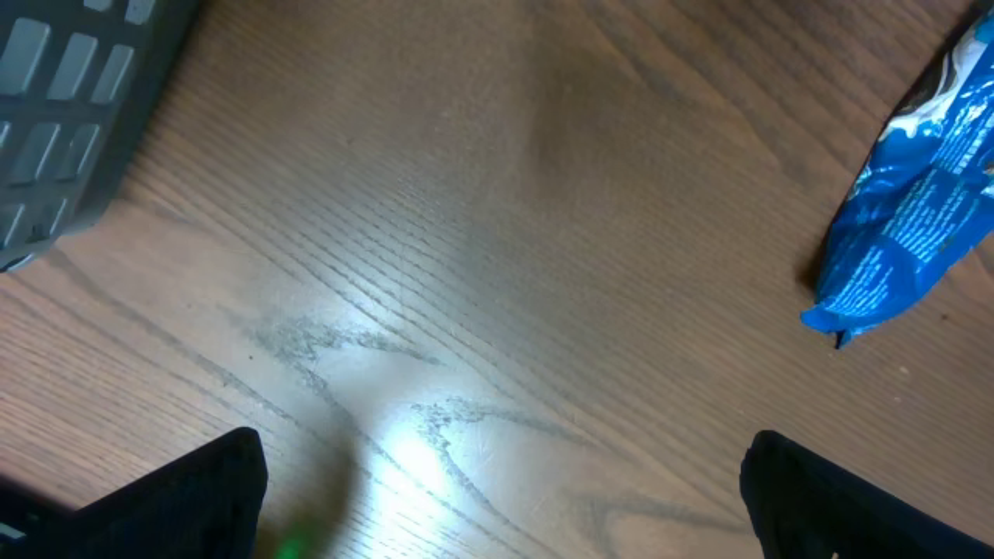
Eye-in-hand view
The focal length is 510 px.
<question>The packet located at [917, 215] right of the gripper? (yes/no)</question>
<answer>Yes.</answer>
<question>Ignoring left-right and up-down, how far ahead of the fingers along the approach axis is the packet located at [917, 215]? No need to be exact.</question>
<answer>0.17 meters.</answer>
